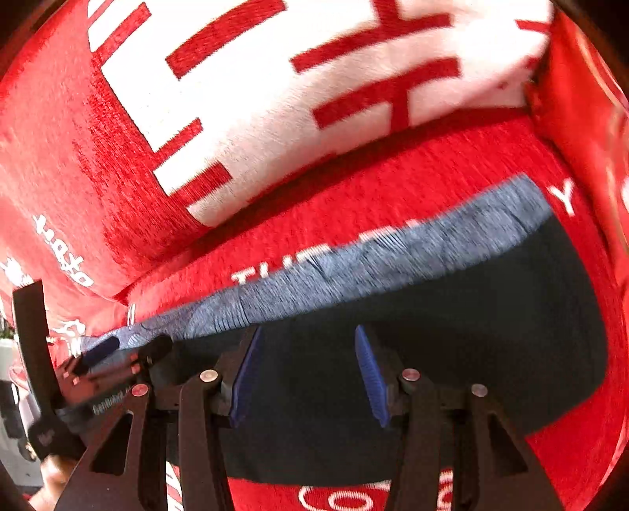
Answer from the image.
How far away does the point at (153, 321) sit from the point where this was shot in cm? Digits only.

21.5

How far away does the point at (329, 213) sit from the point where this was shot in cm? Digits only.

18.6

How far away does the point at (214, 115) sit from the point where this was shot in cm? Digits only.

11.3

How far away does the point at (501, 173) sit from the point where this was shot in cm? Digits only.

13.6

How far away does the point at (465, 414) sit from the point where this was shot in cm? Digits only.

5.7

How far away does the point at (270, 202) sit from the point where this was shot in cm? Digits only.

21.4

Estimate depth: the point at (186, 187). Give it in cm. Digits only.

14.8

